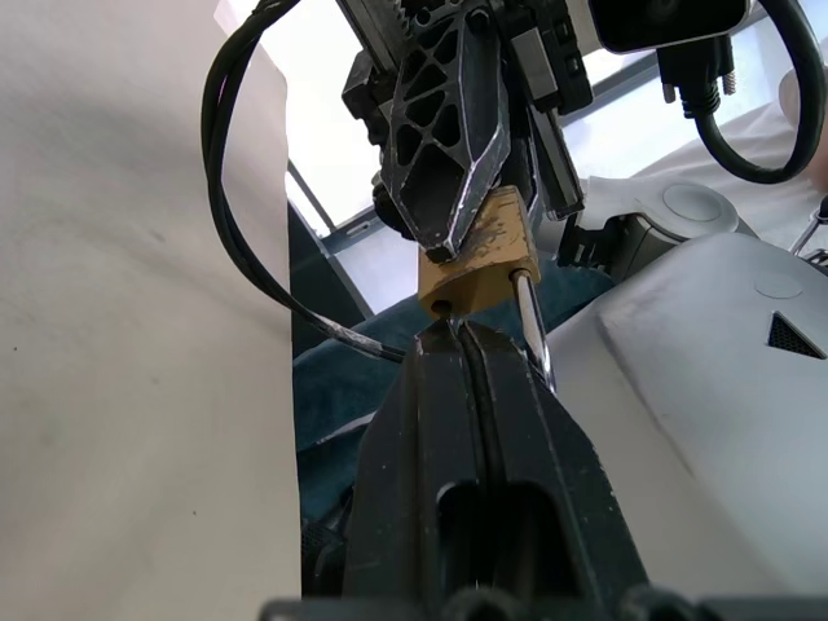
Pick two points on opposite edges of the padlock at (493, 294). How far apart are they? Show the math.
Real size ≈ 2.3 cm
Edges: (423, 305), (533, 289)
Apparent size = √((533 − 423)² + (305 − 289)²) = 111 px
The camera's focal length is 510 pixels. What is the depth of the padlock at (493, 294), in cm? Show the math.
Depth = focal length × real size / apparent size = 510 × 2.3 / 111 = 10.6 cm
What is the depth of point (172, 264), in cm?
25.1
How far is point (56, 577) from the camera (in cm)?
13.7
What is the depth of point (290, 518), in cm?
24.0
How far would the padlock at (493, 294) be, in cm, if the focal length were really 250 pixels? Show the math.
Depth = focal length × real size / apparent size = 250 × 2.3 / 111 = 5.2 cm
